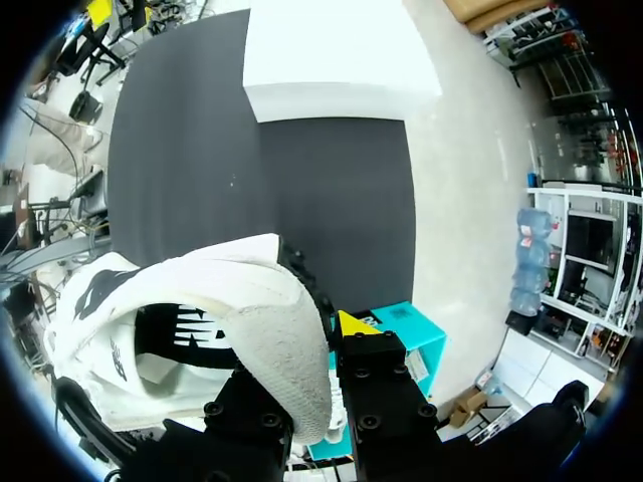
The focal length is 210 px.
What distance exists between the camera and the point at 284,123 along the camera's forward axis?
358mm

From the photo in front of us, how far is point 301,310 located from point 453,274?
1680mm

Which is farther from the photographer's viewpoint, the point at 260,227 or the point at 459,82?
the point at 459,82

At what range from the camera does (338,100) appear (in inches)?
11.59

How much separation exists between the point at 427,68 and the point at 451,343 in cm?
206.7

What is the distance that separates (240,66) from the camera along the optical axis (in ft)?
1.047

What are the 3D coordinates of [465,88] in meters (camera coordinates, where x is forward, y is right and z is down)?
(1.223, 1.268, -1.319)

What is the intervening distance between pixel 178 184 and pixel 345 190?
0.330 metres

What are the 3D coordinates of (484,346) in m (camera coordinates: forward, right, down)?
(1.666, 1.854, 1.265)

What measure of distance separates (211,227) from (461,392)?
10.465ft

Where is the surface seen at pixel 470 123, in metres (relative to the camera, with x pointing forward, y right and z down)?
(1.264, 1.226, -0.947)

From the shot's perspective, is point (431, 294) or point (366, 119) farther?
point (431, 294)

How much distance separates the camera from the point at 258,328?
2.66 inches

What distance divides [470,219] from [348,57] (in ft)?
5.238

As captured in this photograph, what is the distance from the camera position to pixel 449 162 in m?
1.270

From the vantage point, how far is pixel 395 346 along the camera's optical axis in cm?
7.8

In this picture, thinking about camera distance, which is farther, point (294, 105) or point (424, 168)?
point (424, 168)

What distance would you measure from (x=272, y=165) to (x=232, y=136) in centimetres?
10.1

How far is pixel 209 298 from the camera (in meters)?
0.069

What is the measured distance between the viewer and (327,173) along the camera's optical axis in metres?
0.385

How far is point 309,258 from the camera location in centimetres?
40.3

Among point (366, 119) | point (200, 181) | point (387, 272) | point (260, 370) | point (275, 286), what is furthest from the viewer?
point (387, 272)

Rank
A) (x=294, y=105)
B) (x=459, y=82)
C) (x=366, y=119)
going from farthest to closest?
(x=459, y=82)
(x=366, y=119)
(x=294, y=105)
